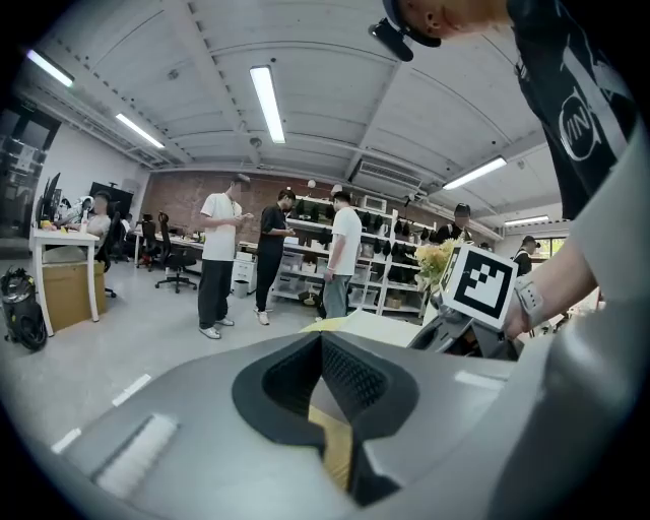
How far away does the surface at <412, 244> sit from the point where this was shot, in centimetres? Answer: The depth is 279.4 cm.
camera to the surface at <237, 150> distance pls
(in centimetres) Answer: That's 283.2 cm.
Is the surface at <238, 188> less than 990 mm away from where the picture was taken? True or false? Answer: False.
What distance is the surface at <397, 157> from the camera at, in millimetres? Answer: That's 2414 mm.
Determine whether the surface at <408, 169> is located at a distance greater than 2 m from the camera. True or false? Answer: True.
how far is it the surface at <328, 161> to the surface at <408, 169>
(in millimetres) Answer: Looks like 1696 mm.
